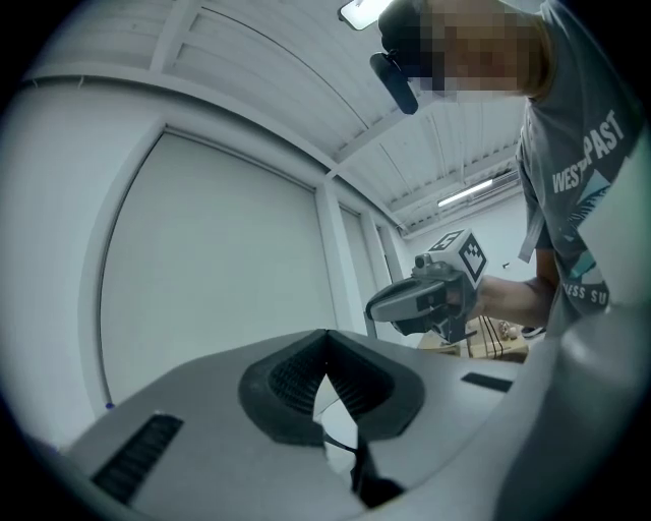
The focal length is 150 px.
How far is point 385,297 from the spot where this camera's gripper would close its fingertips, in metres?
0.109

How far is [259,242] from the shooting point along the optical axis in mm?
1022

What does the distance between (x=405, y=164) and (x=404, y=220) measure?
1.497 meters

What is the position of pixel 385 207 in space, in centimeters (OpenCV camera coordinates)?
(96.8, -86.1, 233.9)

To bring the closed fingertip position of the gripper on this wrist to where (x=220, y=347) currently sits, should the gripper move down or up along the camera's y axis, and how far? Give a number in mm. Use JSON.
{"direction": "down", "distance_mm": 394}

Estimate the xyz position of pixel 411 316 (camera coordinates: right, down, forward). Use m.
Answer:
(0.101, 0.068, 0.161)

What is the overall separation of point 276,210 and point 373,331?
5.938 feet

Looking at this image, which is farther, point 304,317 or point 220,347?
point 304,317

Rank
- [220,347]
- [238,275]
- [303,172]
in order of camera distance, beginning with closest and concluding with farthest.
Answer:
[220,347] < [238,275] < [303,172]

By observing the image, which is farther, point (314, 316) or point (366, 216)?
point (366, 216)

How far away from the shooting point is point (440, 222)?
2843 millimetres

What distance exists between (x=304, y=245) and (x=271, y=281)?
1.538 feet

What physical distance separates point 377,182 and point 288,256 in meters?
1.751

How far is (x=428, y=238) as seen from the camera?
10.383 ft

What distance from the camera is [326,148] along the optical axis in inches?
55.80

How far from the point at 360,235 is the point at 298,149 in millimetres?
1352

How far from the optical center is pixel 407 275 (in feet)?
8.476

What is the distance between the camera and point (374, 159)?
1.645 meters

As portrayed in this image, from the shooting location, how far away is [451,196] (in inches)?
80.59

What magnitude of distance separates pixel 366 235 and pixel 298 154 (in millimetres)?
1390

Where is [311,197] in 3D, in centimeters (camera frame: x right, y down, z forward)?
(-15.6, -70.1, 166.3)

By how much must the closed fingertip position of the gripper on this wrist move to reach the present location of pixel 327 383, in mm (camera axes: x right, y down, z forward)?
(3, 870, 858)

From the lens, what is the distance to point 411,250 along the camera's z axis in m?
3.375

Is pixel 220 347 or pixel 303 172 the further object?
pixel 303 172

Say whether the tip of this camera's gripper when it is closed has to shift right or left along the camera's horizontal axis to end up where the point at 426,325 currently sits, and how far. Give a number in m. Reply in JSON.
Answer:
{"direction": "right", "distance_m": 0.125}

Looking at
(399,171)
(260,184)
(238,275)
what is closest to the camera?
(238,275)

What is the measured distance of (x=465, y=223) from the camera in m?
2.640
